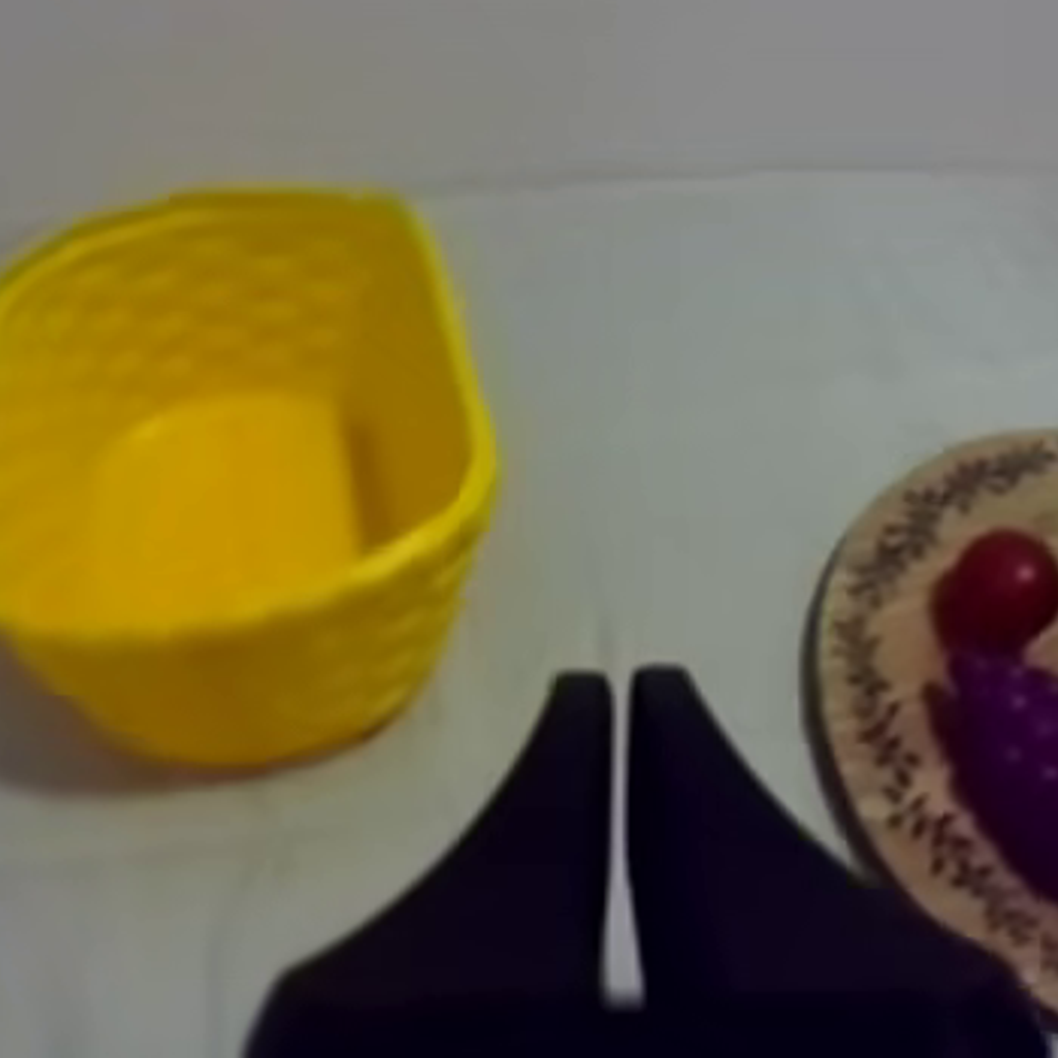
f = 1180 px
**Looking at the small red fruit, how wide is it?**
60 millimetres

